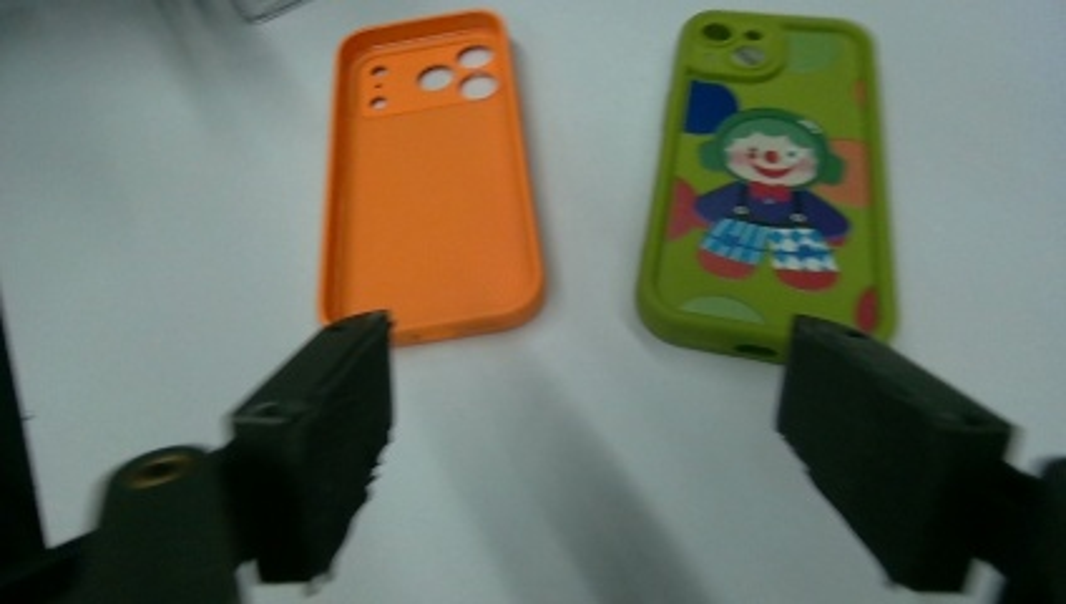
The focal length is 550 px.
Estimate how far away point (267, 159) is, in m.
0.23
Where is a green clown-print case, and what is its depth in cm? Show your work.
Position in the image: (768, 252)
Endpoints: (657, 187), (883, 187)
Apparent size = 883 − 657 = 226 px
Actual size ≈ 7.3 cm
Depth = focal length × actual size ÷ apparent size = 550 × 7.3 ÷ 226 = 17.8 cm
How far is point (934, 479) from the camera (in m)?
0.06
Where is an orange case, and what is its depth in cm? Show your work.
Position in the image: (431, 245)
Endpoints: (328, 193), (525, 165)
Apparent size = √((525 − 328)² + (193 − 165)²) = 199 px
Actual size ≈ 7.6 cm
Depth = focal length × actual size ÷ apparent size = 550 × 7.6 ÷ 199 = 21.0 cm
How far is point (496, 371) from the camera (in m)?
0.17
